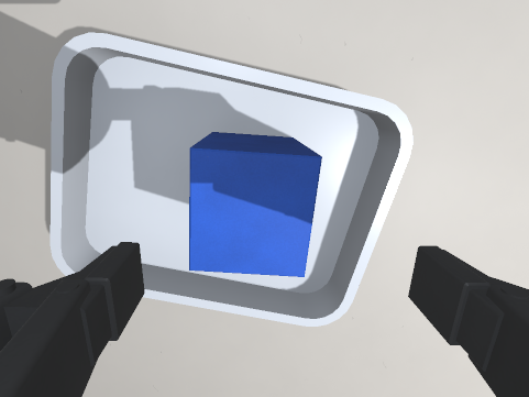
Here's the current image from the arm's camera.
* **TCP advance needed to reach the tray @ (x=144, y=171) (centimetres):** 11.5
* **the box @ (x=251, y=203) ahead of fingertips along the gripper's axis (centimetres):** 3.6
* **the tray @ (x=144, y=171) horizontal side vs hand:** left
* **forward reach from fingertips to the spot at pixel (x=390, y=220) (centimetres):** 12.0
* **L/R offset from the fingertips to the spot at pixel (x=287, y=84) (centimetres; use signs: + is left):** -1.3
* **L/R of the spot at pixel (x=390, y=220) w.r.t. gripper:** right
